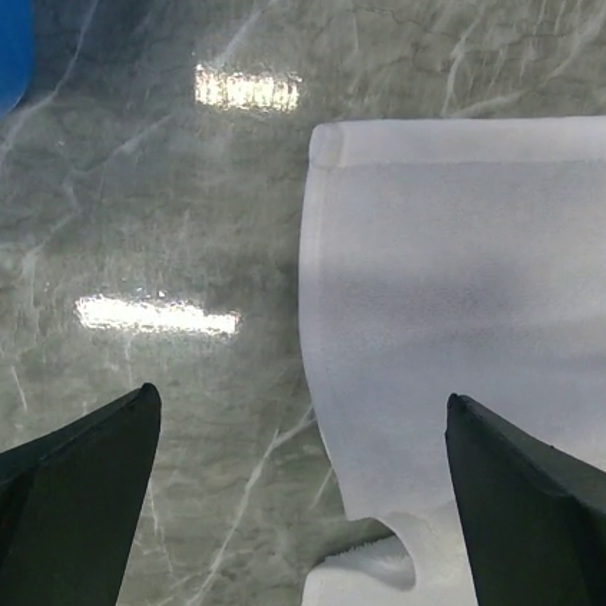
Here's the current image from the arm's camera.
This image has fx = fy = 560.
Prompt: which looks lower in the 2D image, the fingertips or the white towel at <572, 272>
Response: The fingertips.

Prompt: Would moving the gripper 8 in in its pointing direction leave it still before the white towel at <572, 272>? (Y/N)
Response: N.

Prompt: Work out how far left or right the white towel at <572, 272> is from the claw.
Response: Right by 10.4 cm.

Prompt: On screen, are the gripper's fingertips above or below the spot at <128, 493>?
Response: Above.

